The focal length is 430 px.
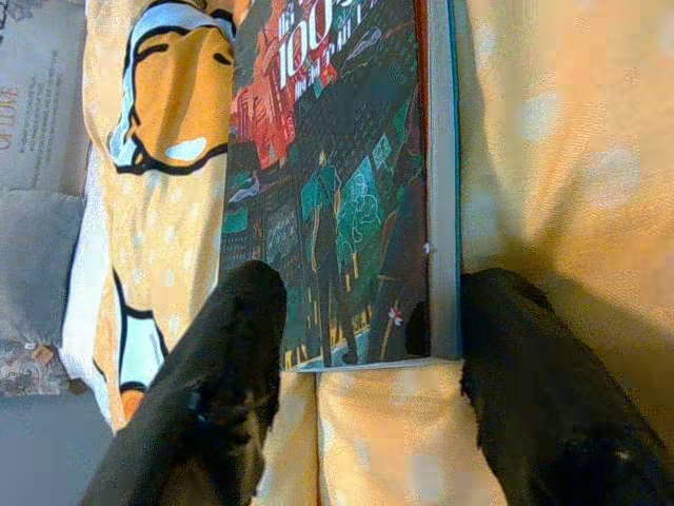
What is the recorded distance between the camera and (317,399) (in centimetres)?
15.6

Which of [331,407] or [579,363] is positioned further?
[331,407]

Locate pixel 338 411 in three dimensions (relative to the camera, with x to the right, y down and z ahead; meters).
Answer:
(-0.001, 0.053, 0.141)

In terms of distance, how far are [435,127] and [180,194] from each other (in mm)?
185

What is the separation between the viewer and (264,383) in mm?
74

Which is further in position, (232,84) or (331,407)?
(232,84)

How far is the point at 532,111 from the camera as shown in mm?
91

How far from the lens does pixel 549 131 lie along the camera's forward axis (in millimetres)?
88

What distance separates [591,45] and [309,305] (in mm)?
103

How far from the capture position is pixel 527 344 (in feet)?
0.237

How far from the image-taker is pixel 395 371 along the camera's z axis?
11.9 cm

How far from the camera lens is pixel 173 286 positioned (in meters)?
0.235

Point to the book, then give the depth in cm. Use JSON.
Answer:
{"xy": [338, 178], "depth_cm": 13.3}

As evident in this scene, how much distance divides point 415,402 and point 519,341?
48mm

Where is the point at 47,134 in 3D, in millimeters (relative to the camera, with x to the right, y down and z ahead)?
(-774, -305, 1113)

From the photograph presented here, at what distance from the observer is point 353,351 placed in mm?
116

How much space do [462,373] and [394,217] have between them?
3.9 cm

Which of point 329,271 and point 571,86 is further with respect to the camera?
point 329,271
